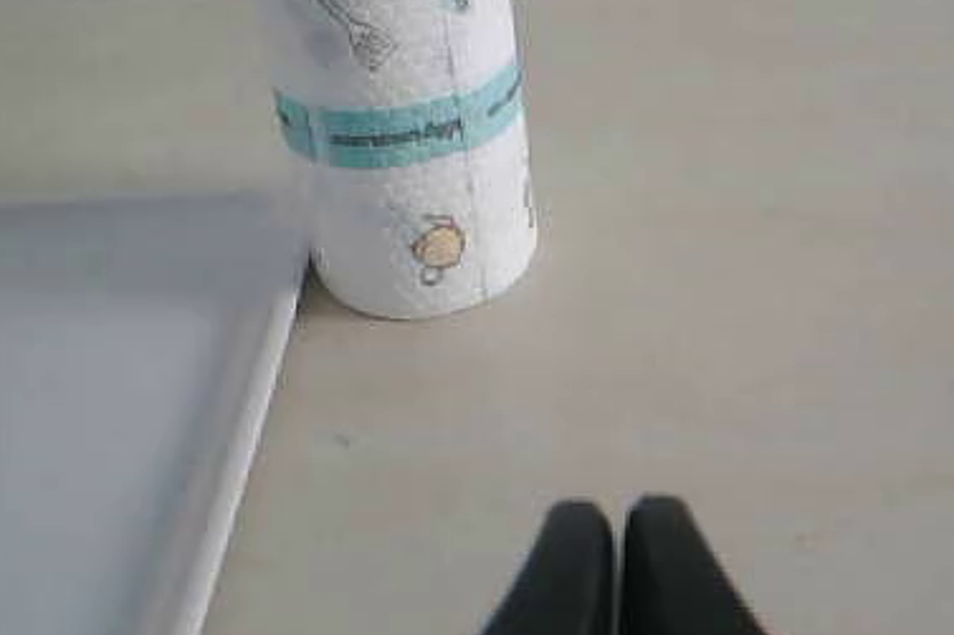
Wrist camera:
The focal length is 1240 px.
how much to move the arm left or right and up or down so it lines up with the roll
67 mm left and 13 mm up.
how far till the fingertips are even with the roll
265 mm.
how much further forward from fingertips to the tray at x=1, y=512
210 mm.
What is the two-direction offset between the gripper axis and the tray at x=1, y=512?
176 mm left and 122 mm down.
